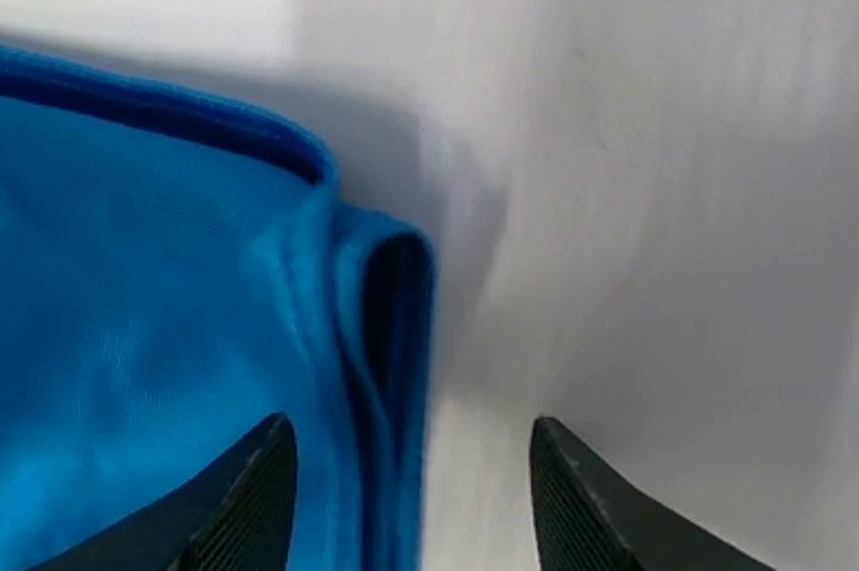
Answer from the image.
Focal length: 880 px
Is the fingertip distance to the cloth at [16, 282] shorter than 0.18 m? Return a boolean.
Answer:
true
